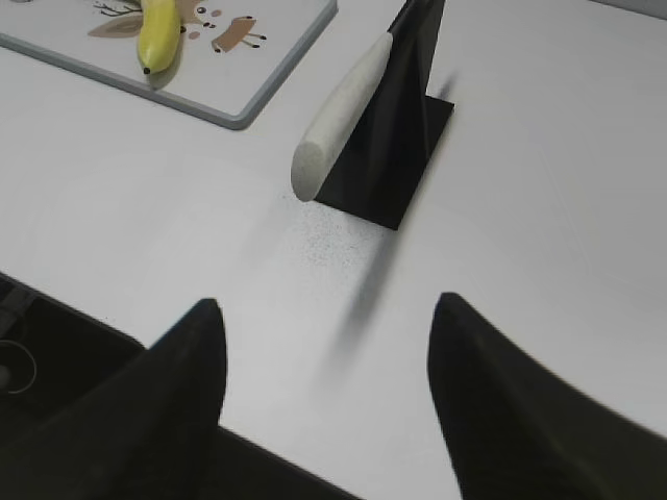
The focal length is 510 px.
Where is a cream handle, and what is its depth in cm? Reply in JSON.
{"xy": [342, 109], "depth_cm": 27.6}
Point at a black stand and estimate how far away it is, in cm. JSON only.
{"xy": [401, 147], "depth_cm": 42.8}
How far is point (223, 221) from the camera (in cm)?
41.3
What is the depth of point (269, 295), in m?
0.376
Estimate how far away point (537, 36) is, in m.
0.542
